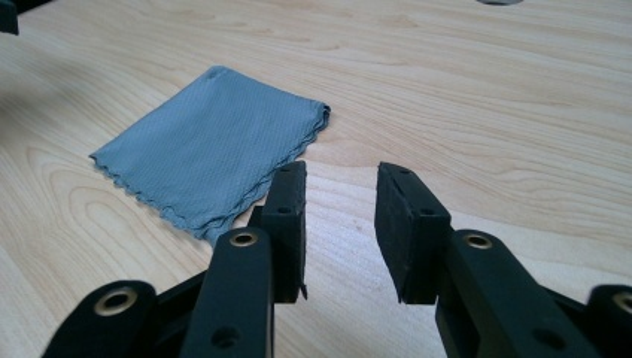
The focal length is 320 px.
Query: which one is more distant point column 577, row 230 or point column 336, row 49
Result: point column 336, row 49
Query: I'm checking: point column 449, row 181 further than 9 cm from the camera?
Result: Yes.
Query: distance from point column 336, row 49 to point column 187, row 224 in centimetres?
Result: They're about 19.7 cm apart.
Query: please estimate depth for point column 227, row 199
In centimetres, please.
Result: Close to 18.9 cm.
